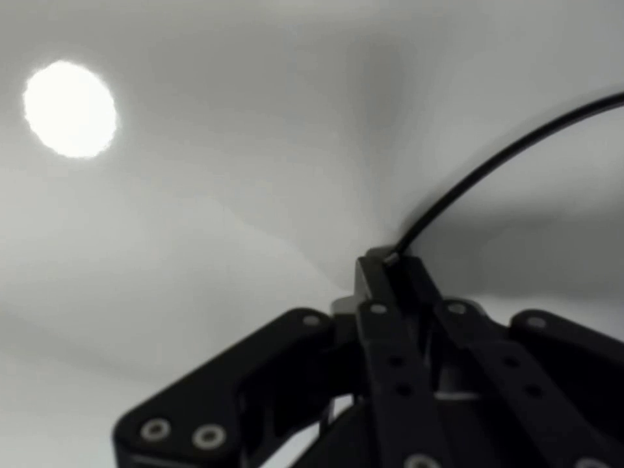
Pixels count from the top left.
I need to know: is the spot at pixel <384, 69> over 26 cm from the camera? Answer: no
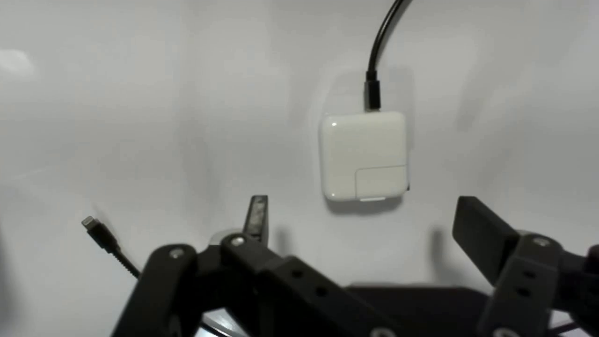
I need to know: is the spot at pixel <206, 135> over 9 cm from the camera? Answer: yes
